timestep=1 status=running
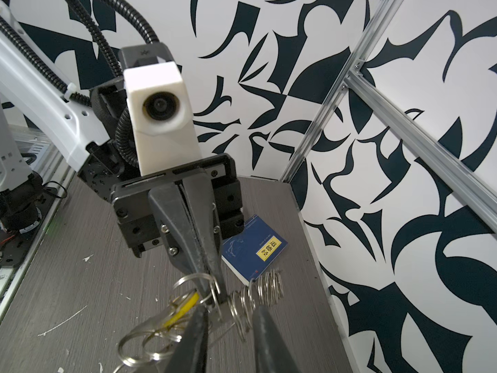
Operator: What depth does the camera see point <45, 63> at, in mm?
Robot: Approx. 249 millimetres
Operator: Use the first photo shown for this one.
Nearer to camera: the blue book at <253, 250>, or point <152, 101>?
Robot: Point <152, 101>
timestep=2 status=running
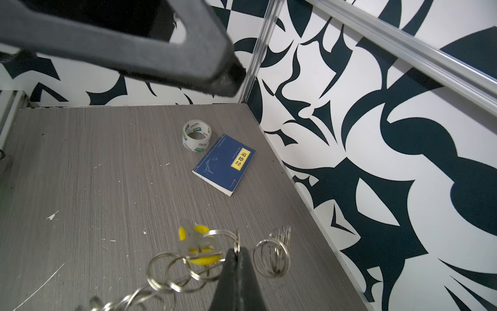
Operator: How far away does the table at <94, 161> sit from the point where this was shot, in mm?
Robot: Approx. 440 millimetres
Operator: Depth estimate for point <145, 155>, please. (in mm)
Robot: Approx. 492 millimetres
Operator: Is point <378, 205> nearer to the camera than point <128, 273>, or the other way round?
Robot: Point <128, 273>
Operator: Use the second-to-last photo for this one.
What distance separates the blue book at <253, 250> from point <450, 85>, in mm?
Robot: Approx. 540 millimetres
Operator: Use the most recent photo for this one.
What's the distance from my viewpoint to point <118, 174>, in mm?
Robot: Approx. 439 millimetres
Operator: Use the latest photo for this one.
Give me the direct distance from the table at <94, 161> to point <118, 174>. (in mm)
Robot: Approx. 71 millimetres
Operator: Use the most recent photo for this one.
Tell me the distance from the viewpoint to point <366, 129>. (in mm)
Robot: Approx. 413 millimetres
